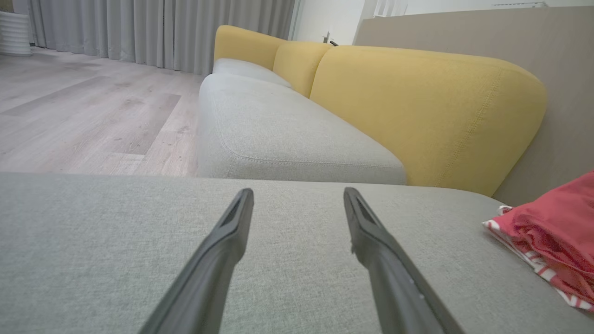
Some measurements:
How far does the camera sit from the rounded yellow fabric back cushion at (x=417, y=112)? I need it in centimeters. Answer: 70.7
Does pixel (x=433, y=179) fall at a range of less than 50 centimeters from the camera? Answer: nope
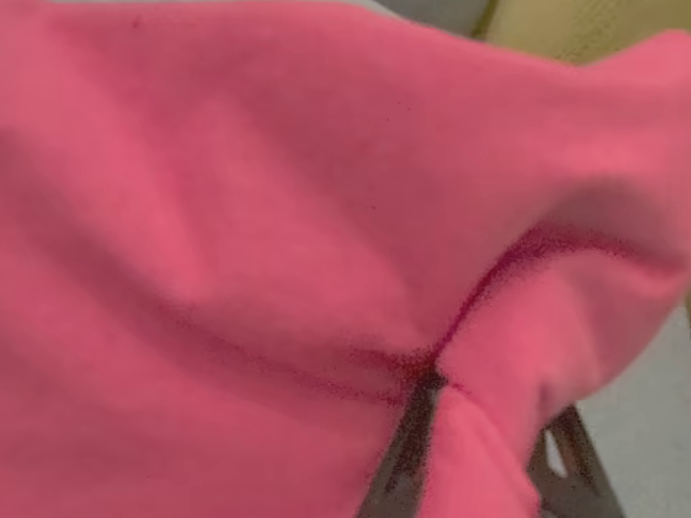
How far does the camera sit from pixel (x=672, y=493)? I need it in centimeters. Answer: 30.0
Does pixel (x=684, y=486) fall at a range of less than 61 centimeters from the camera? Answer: yep
